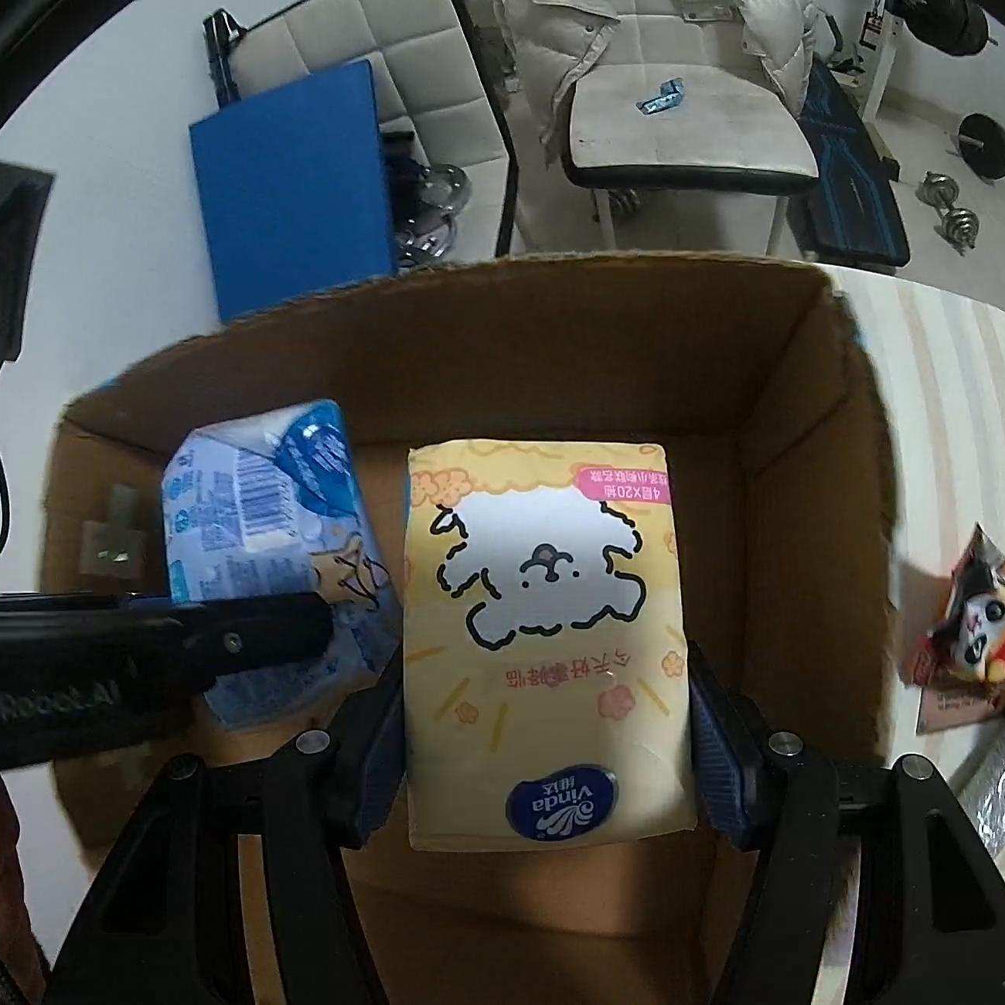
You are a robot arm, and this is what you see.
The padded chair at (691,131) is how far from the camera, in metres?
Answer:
Approximately 0.560 m
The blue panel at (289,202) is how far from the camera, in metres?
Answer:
Approximately 0.472 m
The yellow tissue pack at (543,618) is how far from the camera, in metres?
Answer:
Approximately 0.091 m
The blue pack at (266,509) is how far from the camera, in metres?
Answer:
Approximately 0.119 m
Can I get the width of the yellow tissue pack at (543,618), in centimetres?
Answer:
Approximately 5.6 cm
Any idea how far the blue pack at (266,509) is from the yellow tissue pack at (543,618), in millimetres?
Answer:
Approximately 87 mm
